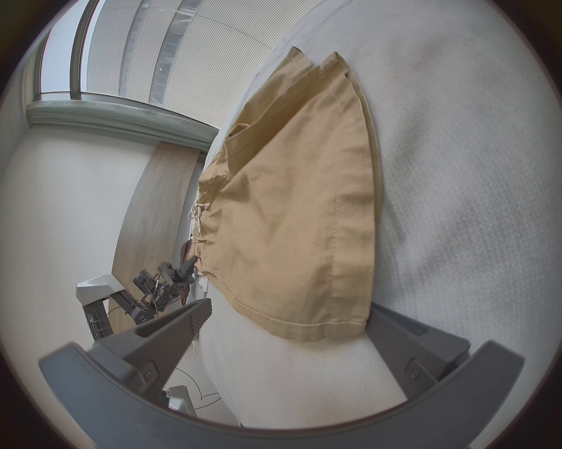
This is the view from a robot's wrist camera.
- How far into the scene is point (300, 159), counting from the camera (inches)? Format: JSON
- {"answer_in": 5.1}
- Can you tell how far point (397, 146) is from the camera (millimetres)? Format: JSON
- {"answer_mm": 67}
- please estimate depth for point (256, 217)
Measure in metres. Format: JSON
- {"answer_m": 0.193}
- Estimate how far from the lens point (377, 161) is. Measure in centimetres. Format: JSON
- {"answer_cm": 7.4}
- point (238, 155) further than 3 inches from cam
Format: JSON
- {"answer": true}
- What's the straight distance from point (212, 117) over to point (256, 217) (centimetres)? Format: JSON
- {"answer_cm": 133.4}
